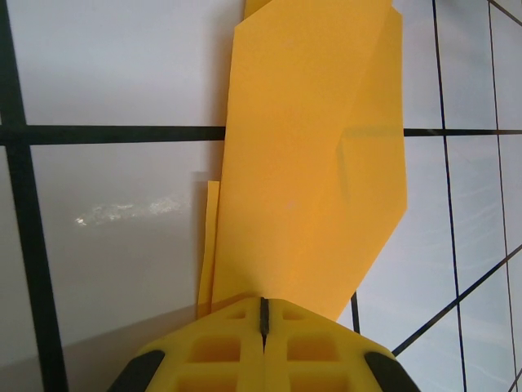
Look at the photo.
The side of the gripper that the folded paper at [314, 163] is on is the right.
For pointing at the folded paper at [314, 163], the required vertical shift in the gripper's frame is up.
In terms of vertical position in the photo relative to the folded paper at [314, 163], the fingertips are further down.
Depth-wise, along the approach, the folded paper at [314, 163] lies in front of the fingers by 3.7 centimeters.
